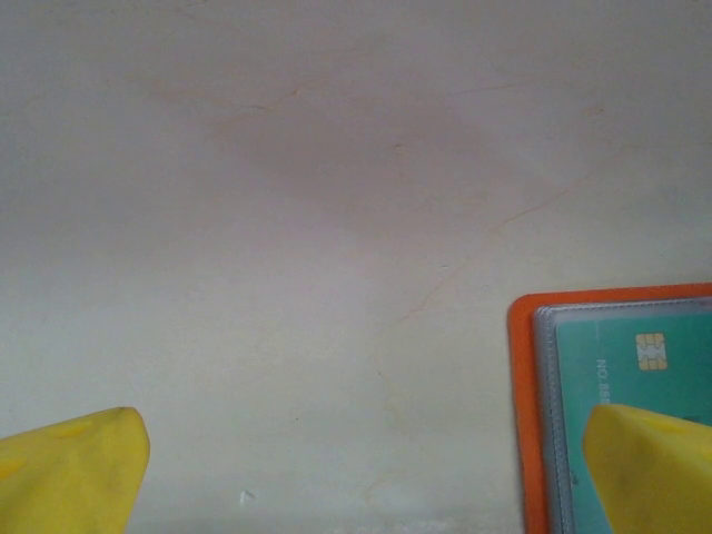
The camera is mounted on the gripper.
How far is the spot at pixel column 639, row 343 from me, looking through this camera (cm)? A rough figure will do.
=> about 13 cm
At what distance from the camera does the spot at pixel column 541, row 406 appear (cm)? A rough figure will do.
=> about 14 cm
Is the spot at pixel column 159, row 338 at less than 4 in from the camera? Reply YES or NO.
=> NO
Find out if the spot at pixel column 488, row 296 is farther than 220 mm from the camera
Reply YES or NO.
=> NO
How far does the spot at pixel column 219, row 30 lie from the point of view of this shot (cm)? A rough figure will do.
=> about 16 cm
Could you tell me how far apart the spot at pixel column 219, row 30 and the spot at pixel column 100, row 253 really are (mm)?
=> about 93 mm
